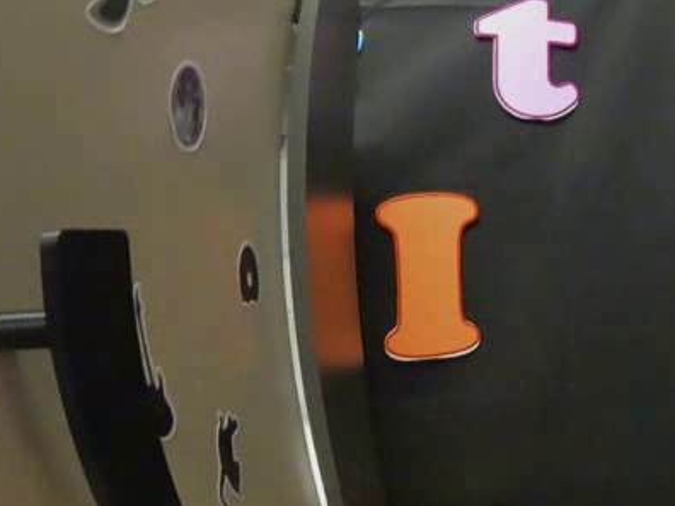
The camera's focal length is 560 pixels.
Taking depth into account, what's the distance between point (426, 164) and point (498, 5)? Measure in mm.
~416 millimeters
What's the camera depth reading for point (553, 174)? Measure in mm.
~954 millimeters
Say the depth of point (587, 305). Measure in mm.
~932 millimeters
